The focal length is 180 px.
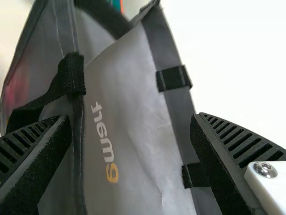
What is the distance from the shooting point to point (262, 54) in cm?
49.1

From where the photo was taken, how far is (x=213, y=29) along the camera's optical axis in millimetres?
549

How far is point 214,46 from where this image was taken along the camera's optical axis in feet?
1.822

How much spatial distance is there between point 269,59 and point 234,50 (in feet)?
0.315

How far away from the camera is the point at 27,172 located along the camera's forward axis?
6.8 cm

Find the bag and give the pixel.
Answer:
(129, 94)

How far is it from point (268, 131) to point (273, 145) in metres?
0.523

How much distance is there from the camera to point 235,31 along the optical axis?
1.701 ft

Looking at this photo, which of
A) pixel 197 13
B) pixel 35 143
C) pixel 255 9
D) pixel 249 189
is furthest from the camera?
pixel 197 13

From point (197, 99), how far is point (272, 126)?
227mm

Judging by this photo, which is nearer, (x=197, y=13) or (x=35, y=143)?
(x=35, y=143)

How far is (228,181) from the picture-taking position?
0.216 feet

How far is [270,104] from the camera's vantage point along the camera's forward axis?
49.9cm

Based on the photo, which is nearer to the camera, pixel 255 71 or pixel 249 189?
pixel 249 189

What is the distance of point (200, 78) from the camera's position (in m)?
0.594

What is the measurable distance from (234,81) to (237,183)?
535 millimetres

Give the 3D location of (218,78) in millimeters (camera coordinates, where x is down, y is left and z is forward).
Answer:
(-92, -239, 557)

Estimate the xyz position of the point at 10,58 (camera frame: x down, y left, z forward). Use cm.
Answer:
(-12.2, 33.1, 43.1)
